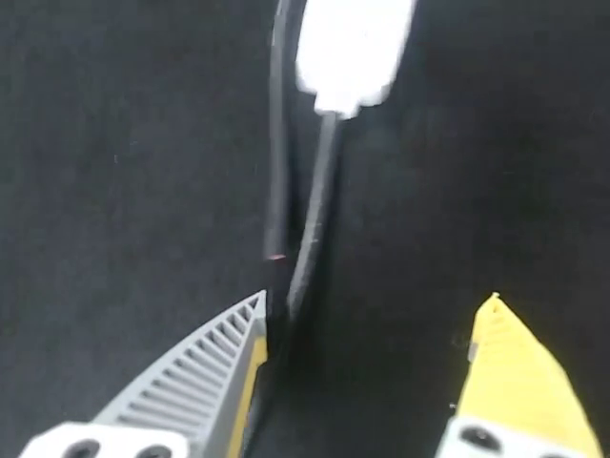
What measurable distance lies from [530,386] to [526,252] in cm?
5.7

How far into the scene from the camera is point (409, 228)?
0.440 feet

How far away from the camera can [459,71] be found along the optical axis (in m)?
0.14

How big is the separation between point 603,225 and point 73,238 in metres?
0.16

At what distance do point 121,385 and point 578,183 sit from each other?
152 millimetres

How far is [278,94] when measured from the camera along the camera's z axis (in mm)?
136

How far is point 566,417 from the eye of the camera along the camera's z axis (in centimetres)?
7.9

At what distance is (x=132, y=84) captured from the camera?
13.6 centimetres

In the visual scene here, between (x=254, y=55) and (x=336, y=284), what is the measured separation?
0.250 ft

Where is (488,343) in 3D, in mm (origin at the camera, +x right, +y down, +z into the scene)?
(46, 29, 104)

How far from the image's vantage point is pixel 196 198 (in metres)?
0.13

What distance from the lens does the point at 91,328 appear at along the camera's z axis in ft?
0.43

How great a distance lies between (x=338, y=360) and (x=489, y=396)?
0.164 feet

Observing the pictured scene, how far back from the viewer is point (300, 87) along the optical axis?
137 mm

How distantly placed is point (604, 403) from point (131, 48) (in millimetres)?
182

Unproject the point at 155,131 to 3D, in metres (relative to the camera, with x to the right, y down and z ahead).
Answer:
(-0.043, -0.029, 0.135)

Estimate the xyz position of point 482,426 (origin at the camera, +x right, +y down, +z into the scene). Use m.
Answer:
(0.031, 0.033, 0.072)

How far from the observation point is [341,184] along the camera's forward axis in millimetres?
135
